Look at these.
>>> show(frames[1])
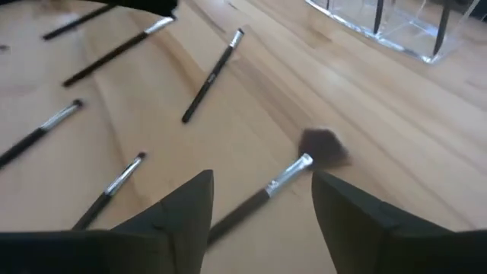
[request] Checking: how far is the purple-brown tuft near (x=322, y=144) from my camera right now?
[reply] 0.182 m
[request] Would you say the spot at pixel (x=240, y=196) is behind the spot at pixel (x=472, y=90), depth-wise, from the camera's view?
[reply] No
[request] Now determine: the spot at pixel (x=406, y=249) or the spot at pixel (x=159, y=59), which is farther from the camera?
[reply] The spot at pixel (x=159, y=59)
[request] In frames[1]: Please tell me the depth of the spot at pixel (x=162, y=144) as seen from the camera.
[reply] 0.189 m
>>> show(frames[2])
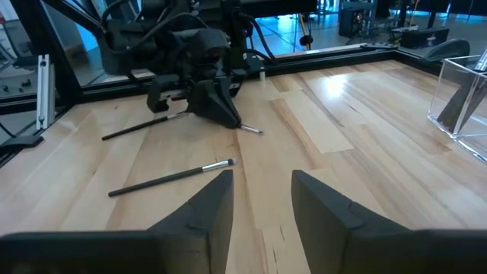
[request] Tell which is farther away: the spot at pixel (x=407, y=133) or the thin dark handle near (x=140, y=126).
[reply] The thin dark handle near (x=140, y=126)
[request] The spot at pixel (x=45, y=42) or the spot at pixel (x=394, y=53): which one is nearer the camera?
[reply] The spot at pixel (x=45, y=42)
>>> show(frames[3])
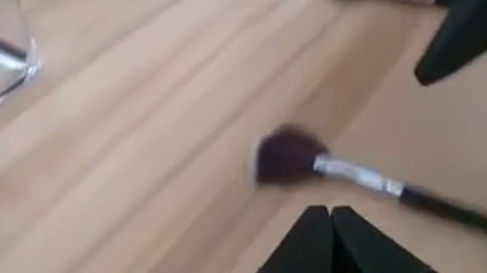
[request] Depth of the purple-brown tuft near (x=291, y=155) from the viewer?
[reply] 0.240 m
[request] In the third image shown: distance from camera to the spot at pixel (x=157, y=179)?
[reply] 0.235 m
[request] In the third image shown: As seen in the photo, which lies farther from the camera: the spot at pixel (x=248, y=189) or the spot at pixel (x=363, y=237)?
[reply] The spot at pixel (x=248, y=189)
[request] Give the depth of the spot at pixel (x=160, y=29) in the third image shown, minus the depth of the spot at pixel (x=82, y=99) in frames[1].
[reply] 0.095 m
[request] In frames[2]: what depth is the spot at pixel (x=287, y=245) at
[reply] 0.196 m
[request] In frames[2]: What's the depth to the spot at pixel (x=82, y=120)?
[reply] 0.456 m
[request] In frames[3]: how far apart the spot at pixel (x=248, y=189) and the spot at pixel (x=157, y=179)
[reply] 0.041 m
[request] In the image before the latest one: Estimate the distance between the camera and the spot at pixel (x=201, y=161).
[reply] 0.304 m
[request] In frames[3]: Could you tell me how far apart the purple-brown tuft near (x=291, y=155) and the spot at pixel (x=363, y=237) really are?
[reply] 0.153 m
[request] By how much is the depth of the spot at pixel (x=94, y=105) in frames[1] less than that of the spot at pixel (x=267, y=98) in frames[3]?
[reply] 0.052 m
